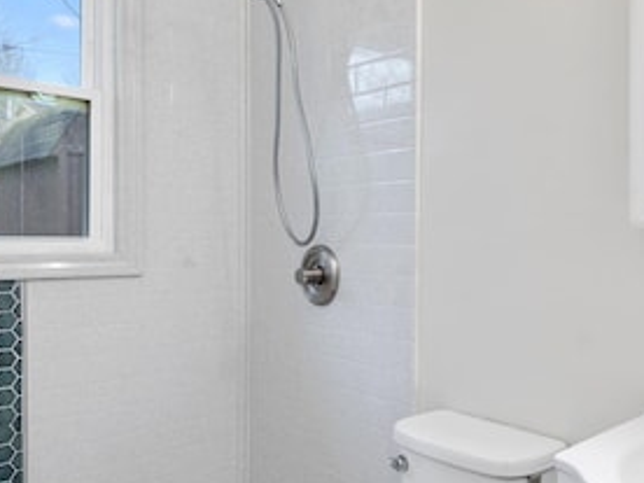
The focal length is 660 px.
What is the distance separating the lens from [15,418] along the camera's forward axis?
1976 millimetres

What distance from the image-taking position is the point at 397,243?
67.3 inches

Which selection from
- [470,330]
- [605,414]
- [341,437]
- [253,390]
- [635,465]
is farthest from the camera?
[253,390]

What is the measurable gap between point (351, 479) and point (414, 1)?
4.25 feet

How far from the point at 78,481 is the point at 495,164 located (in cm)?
150

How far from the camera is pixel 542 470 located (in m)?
1.21

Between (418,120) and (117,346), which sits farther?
(117,346)

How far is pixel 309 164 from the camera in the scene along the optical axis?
1986 mm

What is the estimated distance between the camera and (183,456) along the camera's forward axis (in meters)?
2.23

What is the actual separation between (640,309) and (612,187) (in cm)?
24

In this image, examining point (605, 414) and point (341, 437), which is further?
point (341, 437)

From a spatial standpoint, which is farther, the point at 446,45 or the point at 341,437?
the point at 341,437

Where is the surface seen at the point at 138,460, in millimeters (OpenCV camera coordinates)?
(-526, 666, 2160)

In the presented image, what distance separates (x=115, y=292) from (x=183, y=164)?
17.5 inches

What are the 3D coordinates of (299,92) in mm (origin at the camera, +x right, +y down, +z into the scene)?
(-46, -441, 2011)

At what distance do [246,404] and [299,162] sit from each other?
33.8 inches

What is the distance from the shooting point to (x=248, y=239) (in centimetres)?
234

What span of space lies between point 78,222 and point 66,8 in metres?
0.63

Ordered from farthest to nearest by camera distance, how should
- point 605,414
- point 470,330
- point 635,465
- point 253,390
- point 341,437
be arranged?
1. point 253,390
2. point 341,437
3. point 470,330
4. point 605,414
5. point 635,465

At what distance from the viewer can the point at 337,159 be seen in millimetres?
1912

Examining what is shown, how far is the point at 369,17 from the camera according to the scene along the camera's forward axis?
1792 millimetres

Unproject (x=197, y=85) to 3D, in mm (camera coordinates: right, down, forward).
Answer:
(-373, -501, 2251)

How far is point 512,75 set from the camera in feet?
4.61
